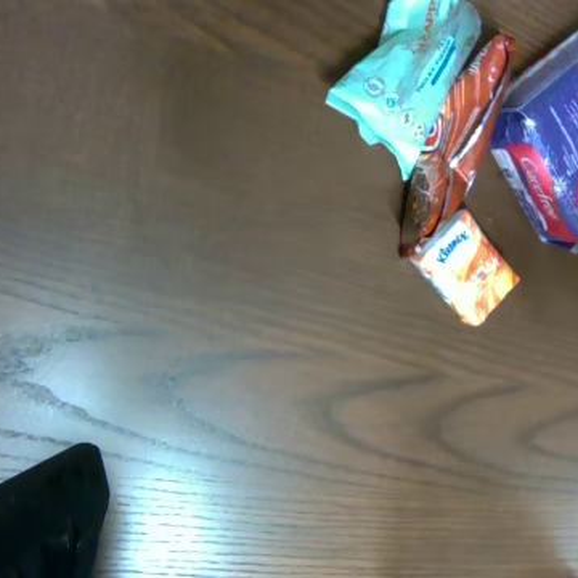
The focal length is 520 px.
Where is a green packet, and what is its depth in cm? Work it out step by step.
Position in the image: (392, 89)
Edge pixels: (369, 54), (445, 95)
Size in pixels = √((445 − 369)² + (95 − 54)²) = 86 px
Actual size ≈ 5.7 cm
Depth = focal length × actual size / size in pixels = 520 × 5.7 / 86 = 34.5 cm
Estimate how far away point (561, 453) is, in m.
0.472
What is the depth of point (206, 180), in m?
0.334
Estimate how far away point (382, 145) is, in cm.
37.3
